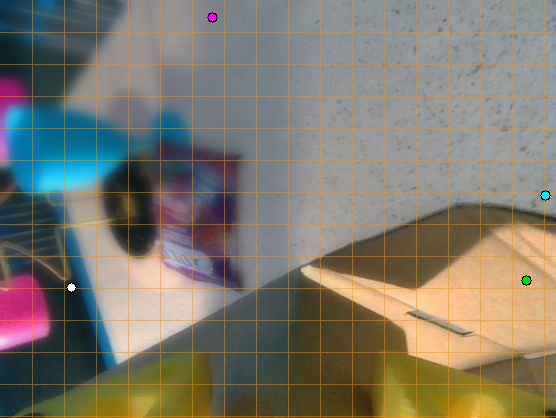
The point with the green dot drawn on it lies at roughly 11.7 cm from the camera.
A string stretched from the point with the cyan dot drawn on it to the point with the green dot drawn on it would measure 16.8 cm.
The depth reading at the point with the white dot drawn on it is 77.9 cm.
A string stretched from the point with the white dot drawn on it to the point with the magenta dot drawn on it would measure 60.4 cm.
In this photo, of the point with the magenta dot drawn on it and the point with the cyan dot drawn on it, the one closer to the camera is the point with the cyan dot drawn on it.
